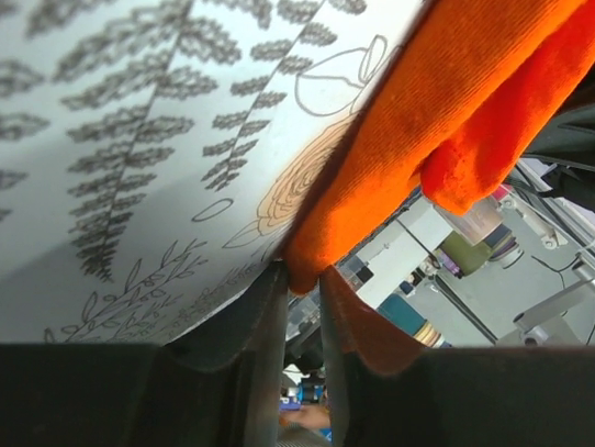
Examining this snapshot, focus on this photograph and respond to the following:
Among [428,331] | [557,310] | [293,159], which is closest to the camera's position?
[293,159]

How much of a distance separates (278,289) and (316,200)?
0.027m

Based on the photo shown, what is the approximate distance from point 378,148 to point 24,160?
0.072 meters

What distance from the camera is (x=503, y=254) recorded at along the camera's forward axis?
299.4cm

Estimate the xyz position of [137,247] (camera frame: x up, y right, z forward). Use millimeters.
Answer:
(-4, -24, 65)

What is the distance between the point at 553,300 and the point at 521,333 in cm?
11.3

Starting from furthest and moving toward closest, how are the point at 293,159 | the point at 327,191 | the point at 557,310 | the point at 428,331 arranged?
the point at 428,331, the point at 557,310, the point at 327,191, the point at 293,159

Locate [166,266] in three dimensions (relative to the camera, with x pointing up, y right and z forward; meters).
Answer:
(-0.008, -0.024, 0.079)

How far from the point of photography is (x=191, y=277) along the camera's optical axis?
0.311 ft

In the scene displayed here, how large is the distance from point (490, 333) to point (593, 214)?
2485mm

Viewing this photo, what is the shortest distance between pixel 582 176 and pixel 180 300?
430mm

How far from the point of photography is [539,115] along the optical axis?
0.461 feet

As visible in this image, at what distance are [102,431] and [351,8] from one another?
2.12 inches

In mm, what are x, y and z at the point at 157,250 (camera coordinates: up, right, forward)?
(-4, -23, 71)

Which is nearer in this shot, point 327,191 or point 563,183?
point 327,191

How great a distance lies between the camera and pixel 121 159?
46 mm

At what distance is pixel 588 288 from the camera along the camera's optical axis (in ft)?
2.667

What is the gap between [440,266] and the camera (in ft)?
10.032

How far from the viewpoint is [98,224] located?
0.172ft

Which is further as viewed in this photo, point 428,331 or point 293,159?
point 428,331

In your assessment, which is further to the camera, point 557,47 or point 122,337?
point 557,47

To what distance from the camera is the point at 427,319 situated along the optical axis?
9.466ft

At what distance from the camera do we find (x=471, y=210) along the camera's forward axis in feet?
2.800
